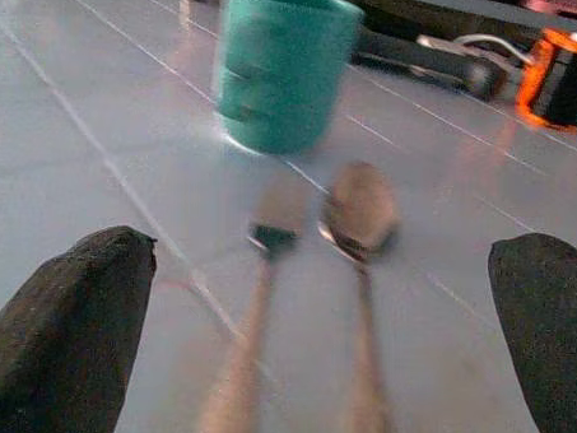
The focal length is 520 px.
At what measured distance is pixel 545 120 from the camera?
528 millimetres

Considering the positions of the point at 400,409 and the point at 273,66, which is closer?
the point at 400,409

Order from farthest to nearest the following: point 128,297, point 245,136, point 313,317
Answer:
point 245,136 → point 313,317 → point 128,297

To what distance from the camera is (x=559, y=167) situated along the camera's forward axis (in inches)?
17.00

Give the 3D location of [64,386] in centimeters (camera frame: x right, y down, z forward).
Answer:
(-2.8, 2.1, 6.4)

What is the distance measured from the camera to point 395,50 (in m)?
0.561

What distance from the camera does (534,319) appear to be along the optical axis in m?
0.084

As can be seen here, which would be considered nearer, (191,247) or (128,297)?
(128,297)

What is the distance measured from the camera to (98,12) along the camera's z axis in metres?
0.579

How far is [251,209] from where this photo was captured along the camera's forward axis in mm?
271

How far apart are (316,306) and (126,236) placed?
134mm

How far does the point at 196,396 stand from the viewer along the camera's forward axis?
0.532ft

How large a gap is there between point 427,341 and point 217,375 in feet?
0.290

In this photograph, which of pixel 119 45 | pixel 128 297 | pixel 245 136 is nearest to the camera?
pixel 128 297

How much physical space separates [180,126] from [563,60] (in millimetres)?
390

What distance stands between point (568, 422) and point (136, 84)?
1.256 ft

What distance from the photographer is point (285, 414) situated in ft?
0.544

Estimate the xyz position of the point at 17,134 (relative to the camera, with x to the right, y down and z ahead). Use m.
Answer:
(-0.152, -0.046, 0.290)

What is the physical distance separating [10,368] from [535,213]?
0.347 m

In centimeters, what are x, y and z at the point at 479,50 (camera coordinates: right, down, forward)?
(24.5, -21.3, 66.0)

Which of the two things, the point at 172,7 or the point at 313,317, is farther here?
the point at 172,7

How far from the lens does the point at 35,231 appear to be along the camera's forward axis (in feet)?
0.721

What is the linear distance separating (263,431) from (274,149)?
19.8 centimetres
